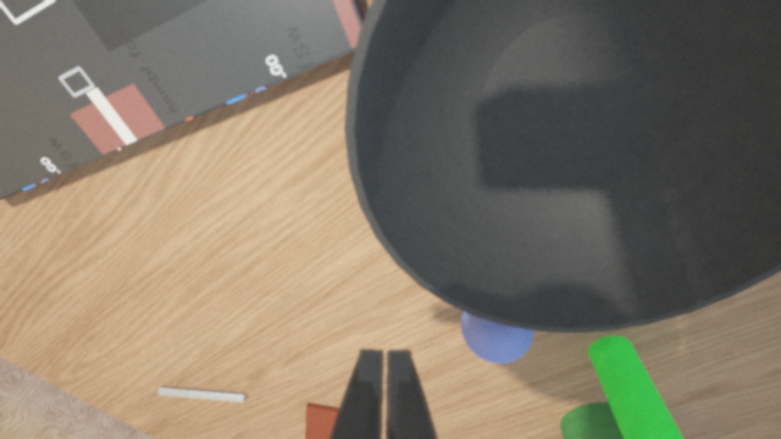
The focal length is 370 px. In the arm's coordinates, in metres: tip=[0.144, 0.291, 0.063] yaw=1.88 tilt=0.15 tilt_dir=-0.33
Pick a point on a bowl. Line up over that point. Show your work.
Bowl: pixel (571, 154)
Going straight down, the gripper lands at: (398, 248)
Gap right in the picture ≈ 0.071 m
Gap up in the picture ≈ 0.020 m
Picture right, in the arm's axes = (cos(yaw), sin(yaw)) = (cos(1.88), sin(1.88)) = (-0.304, 0.953)
Picture up, in the arm's axes = (-sin(yaw), cos(yaw)) = (-0.953, -0.304)
Move = gap right · picture right + gap up · picture up = 0.071 · (-0.304, 0.953) + 0.020 · (-0.953, -0.304) = (-0.041, 0.062) m
Goal = tip + move = (0.144, 0.291) + (-0.041, 0.062) = (0.103, 0.353) m
Distance to move = √((-0.041)² + 0.062²) = 0.074 m
Lined up before the move (within 0.02 m)? 0.074 ≥ 0.02, so no
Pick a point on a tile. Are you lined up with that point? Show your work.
Tile: pixel (320, 421)
Going straight down, the gripper lands at: (398, 248)
Gap right in the picture ≈ -0.059 m
Gap up in the picture ≈ -0.218 m
Picture right, in the arm's axes = (cos(yaw), sin(yaw)) = (cos(1.88), sin(1.88)) = (-0.304, 0.953)
Picture up, in the arm's axes = (-sin(yaw), cos(yaw)) = (-0.953, -0.304)
Move = gap right · picture right + gap up · picture up = -0.059 · (-0.304, 0.953) + (-0.218) · (-0.953, -0.304) = (0.226, 0.010) m
Goal = tip + move = (0.144, 0.291) + (0.226, 0.010) = (0.370, 0.301) m
Distance to move = √(0.226² + 0.010²) = 0.226 m
Lined up (within 0.02 m)? 0.226 ≥ 0.02, so no
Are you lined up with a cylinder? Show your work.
Cylinder: pixel (631, 390)
Going straight down, the gripper lands at: (398, 248)
Gap right in the picture ≈ 0.125 m
Gap up in the picture ≈ -0.096 m
Picture right, in the arm's axes = (cos(yaw), sin(yaw)) = (cos(1.88), sin(1.88)) = (-0.304, 0.953)
Picture up, in the arm's axes = (-sin(yaw), cos(yaw)) = (-0.953, -0.304)
Move = gap right · picture right + gap up · picture up = 0.125 · (-0.304, 0.953) + (-0.096) · (-0.953, -0.304) = (0.053, 0.148) m
Goal = tip + move = (0.144, 0.291) + (0.053, 0.148) = (0.197, 0.439) m
Distance to move = √(0.053² + 0.148²) = 0.157 m
Lined up (within 0.02 m)? 0.157 ≥ 0.02, so no
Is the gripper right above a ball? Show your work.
Ball: pixel (494, 339)
Going straight down, the gripper lands at: (398, 248)
Gap right in the picture ≈ 0.048 m
Gap up in the picture ≈ -0.066 m
Picture right, in the arm's axes = (cos(yaw), sin(yaw)) = (cos(1.88), sin(1.88)) = (-0.304, 0.953)
Picture up, in the arm's axes = (-sin(yaw), cos(yaw)) = (-0.953, -0.304)
Move = gap right · picture right + gap up · picture up = 0.048 · (-0.304, 0.953) + (-0.066) · (-0.953, -0.304) = (0.048, 0.066) m
Goal = tip + move = (0.144, 0.291) + (0.048, 0.066) = (0.192, 0.357) m
Distance to move = √(0.048² + 0.066²) = 0.082 m
Lined up (within 0.02 m)? 0.082 ≥ 0.02, so no
